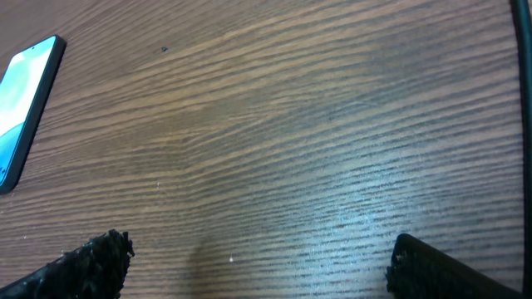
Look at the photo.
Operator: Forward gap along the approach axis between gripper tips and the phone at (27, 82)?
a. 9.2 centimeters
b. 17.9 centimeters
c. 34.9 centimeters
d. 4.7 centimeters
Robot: b
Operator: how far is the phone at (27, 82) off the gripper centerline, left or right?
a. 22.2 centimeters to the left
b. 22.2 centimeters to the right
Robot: a
